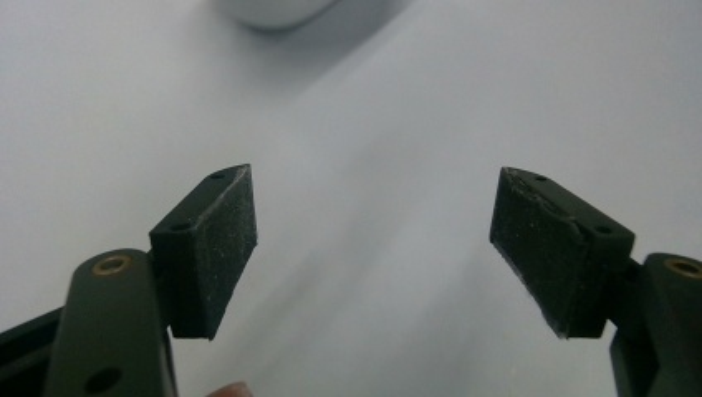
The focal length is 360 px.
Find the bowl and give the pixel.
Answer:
(275, 12)

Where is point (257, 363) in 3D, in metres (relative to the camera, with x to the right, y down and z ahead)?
(-0.039, 0.068, 0.147)

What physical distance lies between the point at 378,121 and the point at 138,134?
122 mm

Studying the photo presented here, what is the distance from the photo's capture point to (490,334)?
0.157 meters

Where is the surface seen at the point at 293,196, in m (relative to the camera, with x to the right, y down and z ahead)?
(-0.028, -0.001, 0.173)

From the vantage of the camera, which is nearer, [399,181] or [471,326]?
[471,326]

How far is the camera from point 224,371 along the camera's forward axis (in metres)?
0.146

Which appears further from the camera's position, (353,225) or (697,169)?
(697,169)

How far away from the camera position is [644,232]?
0.178m

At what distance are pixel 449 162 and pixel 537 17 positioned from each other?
121 millimetres

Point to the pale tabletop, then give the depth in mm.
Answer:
(373, 205), 174 mm

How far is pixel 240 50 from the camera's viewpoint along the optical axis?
0.659 feet

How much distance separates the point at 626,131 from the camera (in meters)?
0.197

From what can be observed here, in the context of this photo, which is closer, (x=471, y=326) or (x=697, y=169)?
(x=471, y=326)

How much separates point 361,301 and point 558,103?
6.11 inches

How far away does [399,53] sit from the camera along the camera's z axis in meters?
0.206

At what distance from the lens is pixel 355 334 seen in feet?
0.503

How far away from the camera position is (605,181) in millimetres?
186

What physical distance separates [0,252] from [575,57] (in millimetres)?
311
